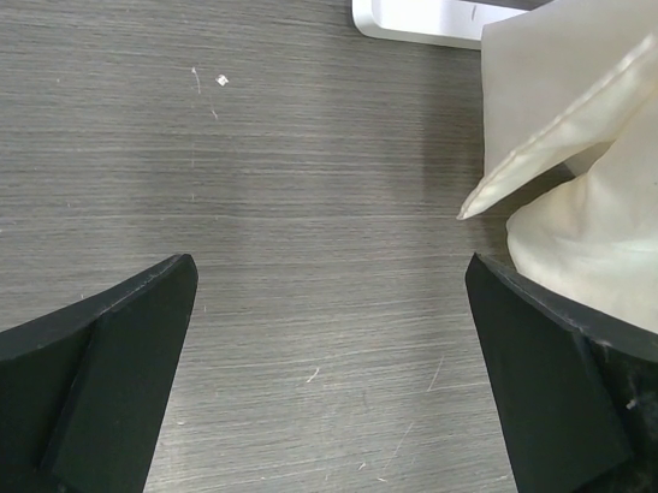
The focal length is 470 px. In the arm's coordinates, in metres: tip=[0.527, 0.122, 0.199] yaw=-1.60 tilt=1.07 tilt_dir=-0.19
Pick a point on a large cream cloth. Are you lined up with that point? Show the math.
Large cream cloth: at (614, 158)
Spot straight below the gripper: (257, 278)
Offset right in the image: about 0.130 m
Offset up in the image: about 0.049 m
Image right, in the arm's axes = (cos(yaw), sin(yaw)) = (cos(-1.60), sin(-1.60)) = (-0.029, -1.000)
Image up, in the arm's axes = (-sin(yaw), cos(yaw)) = (1.000, -0.029)
Move = offset right * image right + offset up * image up = 0.130 * (-0.029, -1.000) + 0.049 * (1.000, -0.029) = (0.045, -0.131) m
Target = tip + move = (0.527, 0.122) + (0.045, -0.131) = (0.572, -0.009) m
Distance to move = sqrt(0.045^2 + (-0.131)^2) = 0.139 m
Lined up (within 0.02 m)? 0.139 >= 0.02, so no
